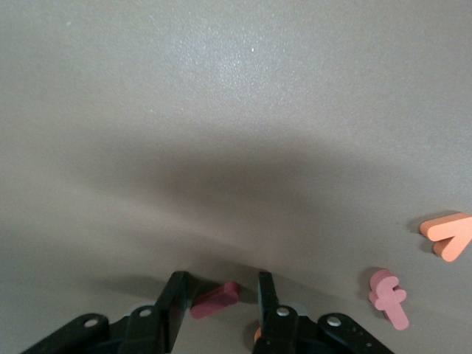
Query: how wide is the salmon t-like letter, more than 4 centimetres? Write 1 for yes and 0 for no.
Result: 0
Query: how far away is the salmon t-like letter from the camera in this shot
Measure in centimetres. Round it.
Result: ~15 centimetres.
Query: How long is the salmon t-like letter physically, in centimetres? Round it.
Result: ~3 centimetres.
